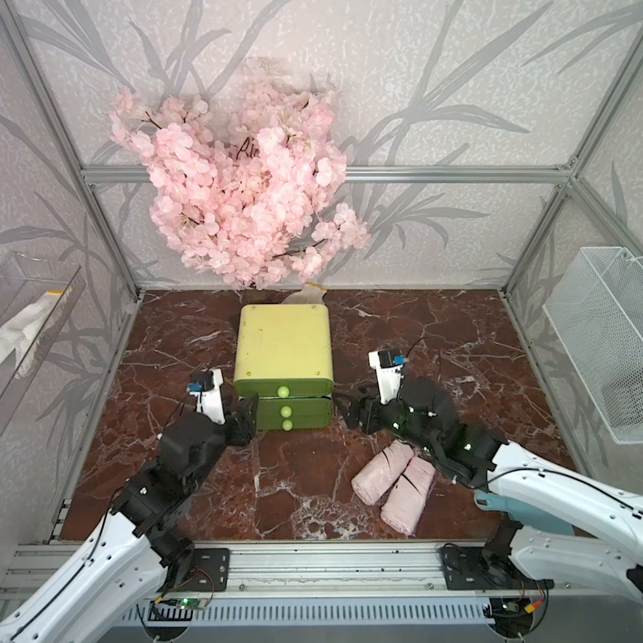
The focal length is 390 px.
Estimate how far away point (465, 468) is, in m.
0.560
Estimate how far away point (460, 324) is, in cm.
114.2
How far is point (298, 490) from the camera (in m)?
0.851
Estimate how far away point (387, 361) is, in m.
0.660
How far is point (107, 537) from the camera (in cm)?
50.1
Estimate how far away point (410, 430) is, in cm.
63.1
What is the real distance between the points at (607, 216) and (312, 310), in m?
0.672
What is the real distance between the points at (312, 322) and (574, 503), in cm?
53.9
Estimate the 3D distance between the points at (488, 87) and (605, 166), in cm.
32.5
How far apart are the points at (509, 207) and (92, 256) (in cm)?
113.3
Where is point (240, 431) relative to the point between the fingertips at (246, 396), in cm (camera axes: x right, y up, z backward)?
0.5, -3.8, 10.3
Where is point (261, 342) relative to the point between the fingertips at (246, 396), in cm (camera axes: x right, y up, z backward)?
2.3, 10.2, -6.4
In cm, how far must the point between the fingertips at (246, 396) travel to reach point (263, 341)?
12.5
